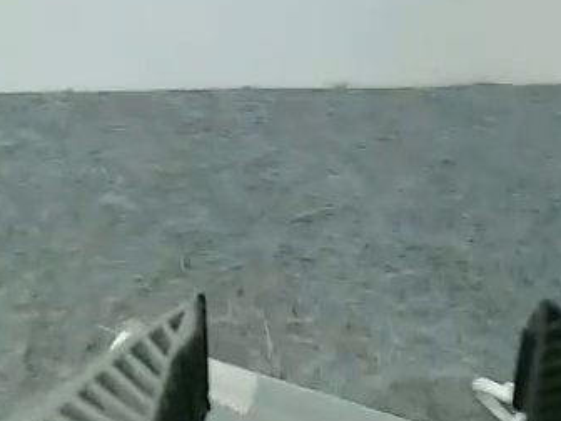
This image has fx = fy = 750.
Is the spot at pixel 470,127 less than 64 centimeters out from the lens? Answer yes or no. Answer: yes
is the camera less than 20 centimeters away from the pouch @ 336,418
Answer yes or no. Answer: no
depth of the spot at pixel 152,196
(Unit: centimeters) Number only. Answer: 40
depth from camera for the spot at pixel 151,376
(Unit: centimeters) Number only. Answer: 11
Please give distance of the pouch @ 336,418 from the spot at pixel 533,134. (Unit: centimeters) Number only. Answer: 24
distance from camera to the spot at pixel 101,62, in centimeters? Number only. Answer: 51
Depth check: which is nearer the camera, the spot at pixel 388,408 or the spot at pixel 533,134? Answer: spot at pixel 388,408
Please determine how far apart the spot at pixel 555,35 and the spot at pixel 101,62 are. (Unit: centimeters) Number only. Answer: 31
